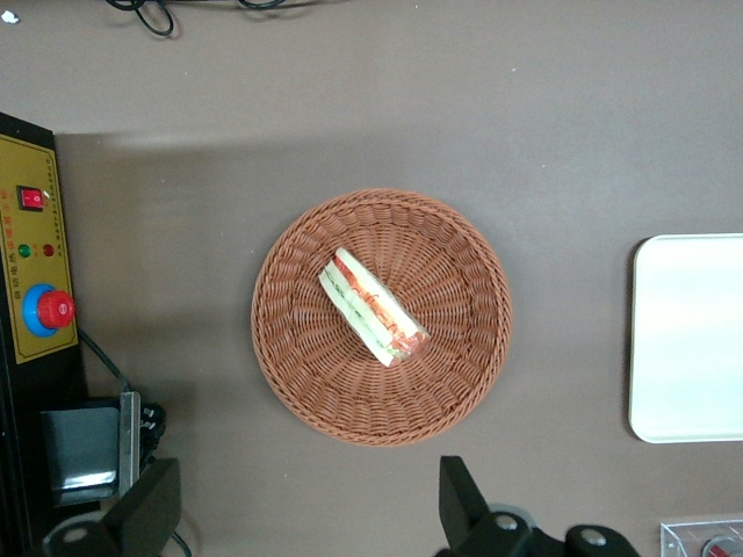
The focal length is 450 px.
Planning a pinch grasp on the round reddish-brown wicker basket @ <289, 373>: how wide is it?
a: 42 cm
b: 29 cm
b
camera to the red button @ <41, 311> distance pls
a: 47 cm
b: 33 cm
a
